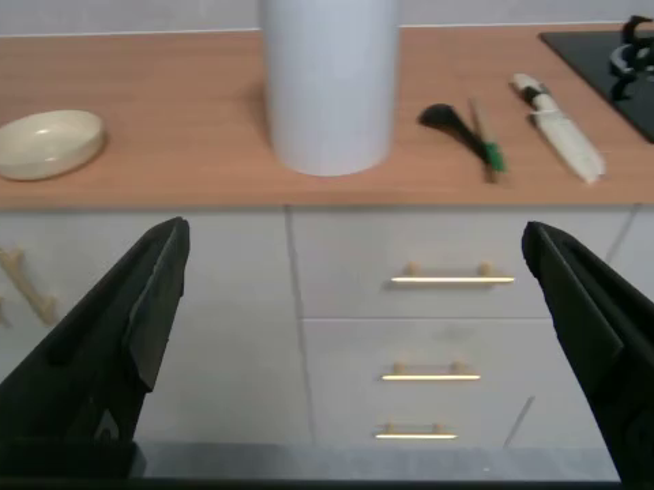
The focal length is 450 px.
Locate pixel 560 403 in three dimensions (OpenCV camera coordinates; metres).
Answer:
(0.375, 0.254, 0.699)

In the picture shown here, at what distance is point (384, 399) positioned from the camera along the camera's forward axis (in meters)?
0.699

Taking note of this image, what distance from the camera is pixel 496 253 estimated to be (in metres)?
0.475

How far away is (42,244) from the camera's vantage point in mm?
483

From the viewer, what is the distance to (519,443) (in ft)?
2.666

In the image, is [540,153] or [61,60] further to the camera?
[61,60]

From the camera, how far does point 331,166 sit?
1.363 ft

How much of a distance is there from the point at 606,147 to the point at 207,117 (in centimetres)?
44.5

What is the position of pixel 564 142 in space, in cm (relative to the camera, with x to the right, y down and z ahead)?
(24.6, -10.7, 44.9)

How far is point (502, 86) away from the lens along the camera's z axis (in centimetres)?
57.4

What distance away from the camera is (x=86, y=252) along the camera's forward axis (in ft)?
1.603

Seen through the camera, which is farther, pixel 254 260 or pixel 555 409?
pixel 555 409

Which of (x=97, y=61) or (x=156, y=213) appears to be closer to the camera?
(x=156, y=213)

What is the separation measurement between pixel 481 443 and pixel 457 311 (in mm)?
412

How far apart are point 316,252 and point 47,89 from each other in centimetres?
46.5

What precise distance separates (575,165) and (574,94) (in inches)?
7.37

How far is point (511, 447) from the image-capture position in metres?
0.811

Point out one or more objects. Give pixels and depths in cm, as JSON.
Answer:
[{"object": "white knife", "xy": [557, 125], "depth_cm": 47.0}, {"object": "white ribbed utensil holder", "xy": [329, 82], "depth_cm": 36.3}, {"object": "green handle", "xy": [493, 157], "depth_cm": 41.8}, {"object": "shallow cream dish", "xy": [42, 143], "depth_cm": 49.0}]
